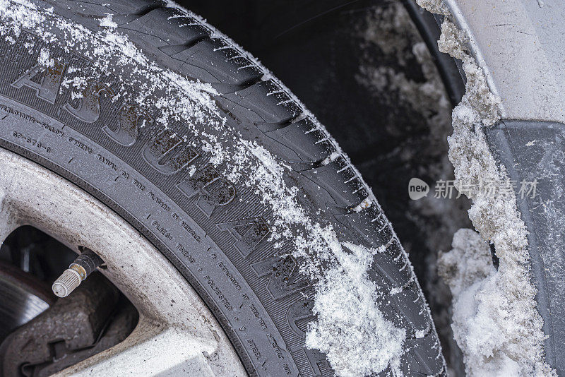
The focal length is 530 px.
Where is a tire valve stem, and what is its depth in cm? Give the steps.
Location: (76, 273)
Edge pixels: (55, 294), (97, 254)
Size in pixels = sqrt((97 - 55)**2 + (294 - 254)**2) = 58 px
Real size ~ 3.6 cm
Distance from the camera = focal length * real size / size in pixels = 530 * 3.6 / 58 = 32.9 cm
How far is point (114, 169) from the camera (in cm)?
31.9
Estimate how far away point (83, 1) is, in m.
0.312
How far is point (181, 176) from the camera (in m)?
0.321
